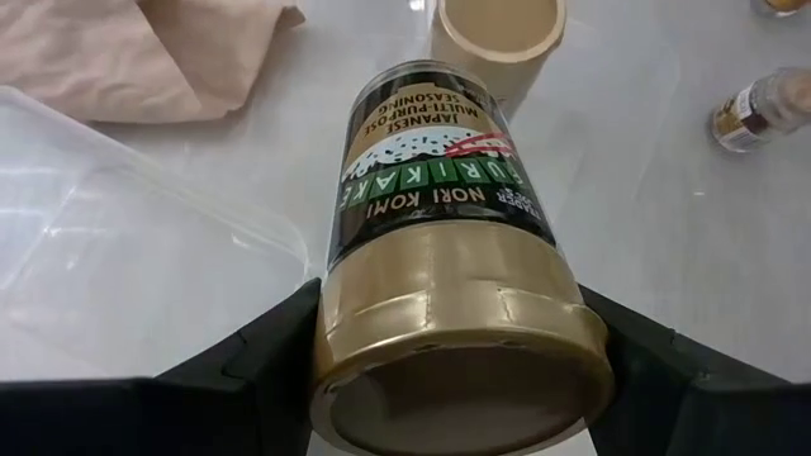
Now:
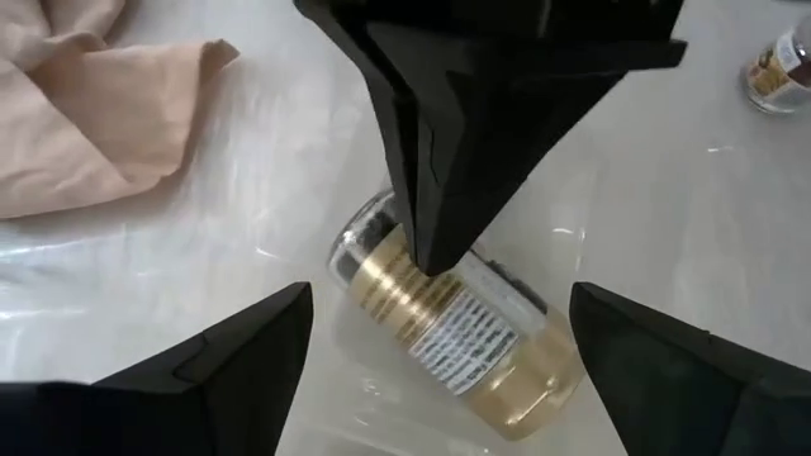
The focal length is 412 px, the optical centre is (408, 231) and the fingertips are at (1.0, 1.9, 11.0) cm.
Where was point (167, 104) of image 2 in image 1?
[242, 50]
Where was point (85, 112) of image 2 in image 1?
[175, 44]
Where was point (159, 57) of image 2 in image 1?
[243, 9]
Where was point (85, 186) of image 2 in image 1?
[168, 105]
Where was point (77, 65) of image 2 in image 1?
[175, 6]
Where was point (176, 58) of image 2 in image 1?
[257, 14]
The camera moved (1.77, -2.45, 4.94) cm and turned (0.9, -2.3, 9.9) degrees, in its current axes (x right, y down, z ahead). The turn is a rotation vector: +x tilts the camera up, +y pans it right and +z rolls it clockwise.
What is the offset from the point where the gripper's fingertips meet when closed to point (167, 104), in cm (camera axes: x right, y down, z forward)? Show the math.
Same point in image 1: (242, 50)
Lens distortion: small
With the camera's turn undone = (242, 50) rotated by (-0.9, 2.3, -9.9) degrees = (235, 90)
Disparity in x = 235 − 167 = 68 px
Pixels from centre = 235 − 408 = -173 px
Depth = (focal length × move right − pixels from centre × move ahead) / disparity = (412 × 1.77 − (-173) × 4.94) / 68 = (729.24 − (-854.62)) / 68 = 1583.86 / 68 = 23.3 cm
Right of the camera ≈ -13.8 cm
Down from the camera ≈ -7.3 cm
From the fingertips = (right, down, depth) − fingertips = (-13.8, -7.3, 23.3) − (1.0, 1.9, 11.0) = (-14.8, -9.2, 12.3) cm
Between the fingers? no
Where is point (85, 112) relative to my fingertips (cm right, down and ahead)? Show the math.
Same point in image 1: (175, 44)
Lens distortion: small
With the camera's turn undone = (175, 44) rotated by (-0.9, 2.3, -9.9) degrees = (171, 96)
Disparity in x = 171 − 85 = 86 px
Pixels from centre = 171 − 408 = -237 px
Depth = (focal length × move right − pixels from centre × move ahead) / disparity = (412 × 1.77 − (-237) × 4.94) / 86 = (729.24 − (-1170.78)) / 86 = 1900.02 / 86 = 22.1 cm
Right of the camera ≈ -17.6 cm
Down from the camera ≈ -6.5 cm
From the fingertips = (right, down, depth) − fingertips = (-17.6, -6.5, 22.1) − (1.0, 1.9, 11.0) = (-18.6, -8.4, 11.1) cm
Between the fingers? no
